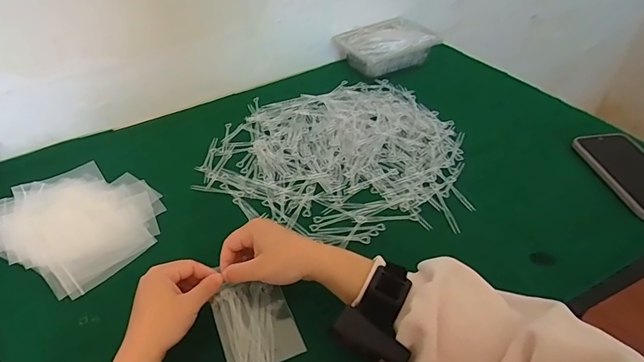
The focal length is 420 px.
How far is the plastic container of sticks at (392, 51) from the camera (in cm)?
85.4
